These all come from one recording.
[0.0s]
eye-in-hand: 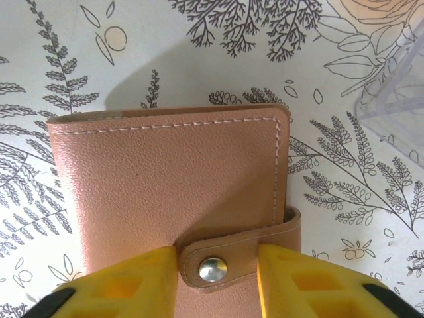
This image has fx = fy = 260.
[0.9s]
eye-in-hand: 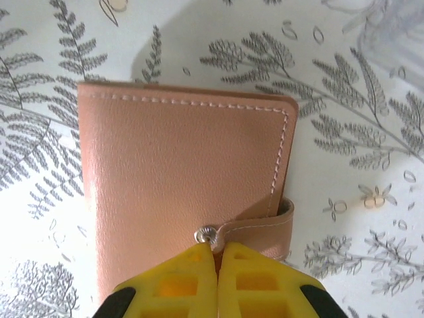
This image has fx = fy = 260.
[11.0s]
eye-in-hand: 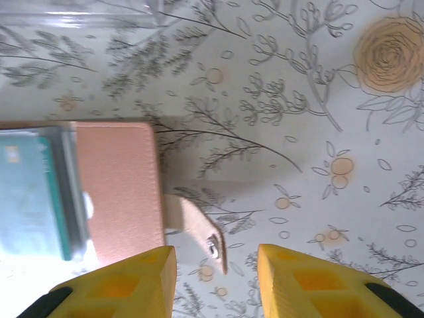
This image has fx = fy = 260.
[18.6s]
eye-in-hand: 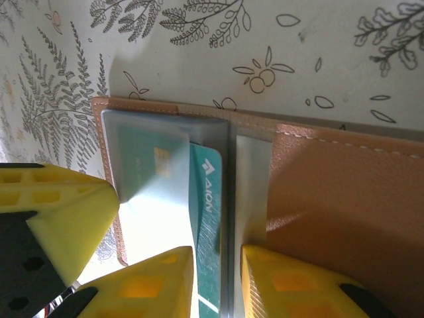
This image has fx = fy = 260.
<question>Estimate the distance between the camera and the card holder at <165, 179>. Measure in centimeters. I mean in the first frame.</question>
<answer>7.8 cm</answer>
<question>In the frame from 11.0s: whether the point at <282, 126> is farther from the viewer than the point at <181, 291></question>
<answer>no</answer>
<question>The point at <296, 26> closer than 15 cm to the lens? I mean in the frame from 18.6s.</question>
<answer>yes</answer>
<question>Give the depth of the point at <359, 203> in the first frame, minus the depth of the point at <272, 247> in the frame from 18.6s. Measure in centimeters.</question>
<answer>2.2 cm</answer>
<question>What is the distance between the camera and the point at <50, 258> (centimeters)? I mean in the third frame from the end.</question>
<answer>12.5 cm</answer>
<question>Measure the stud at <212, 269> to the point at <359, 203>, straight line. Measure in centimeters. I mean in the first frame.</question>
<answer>6.8 cm</answer>
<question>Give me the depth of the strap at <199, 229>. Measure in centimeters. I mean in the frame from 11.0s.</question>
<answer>16.0 cm</answer>
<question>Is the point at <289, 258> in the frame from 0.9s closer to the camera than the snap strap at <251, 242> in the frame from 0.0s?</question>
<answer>no</answer>
